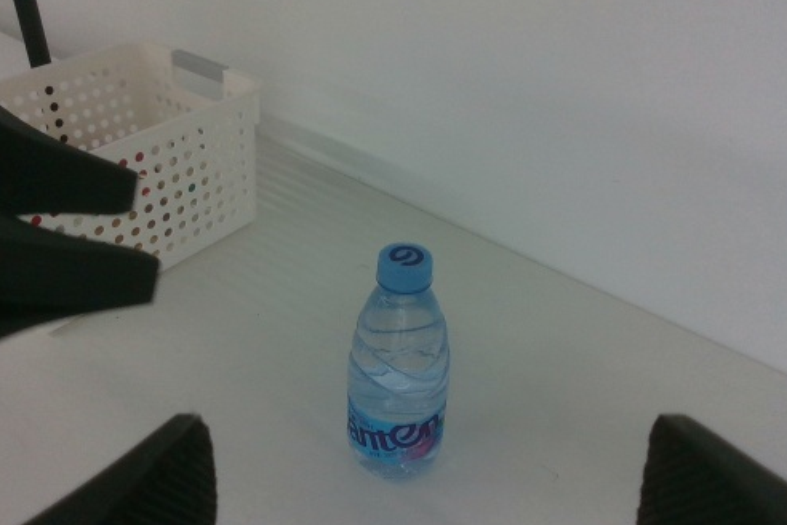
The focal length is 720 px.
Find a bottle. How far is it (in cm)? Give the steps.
Pixel: (399, 367)
Opposite edges: (349, 359), (450, 361)
Apparent size = √((450 − 349)² + (361 − 359)²) = 101 px
Actual size ≈ 6.1 cm
Depth = focal length × actual size / apparent size = 720 × 6.1 / 101 = 43.5 cm
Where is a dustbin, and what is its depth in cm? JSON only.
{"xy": [187, 133], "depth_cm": 61.3}
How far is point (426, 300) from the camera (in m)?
0.403
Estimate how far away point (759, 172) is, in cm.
52.1
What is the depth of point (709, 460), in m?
0.097
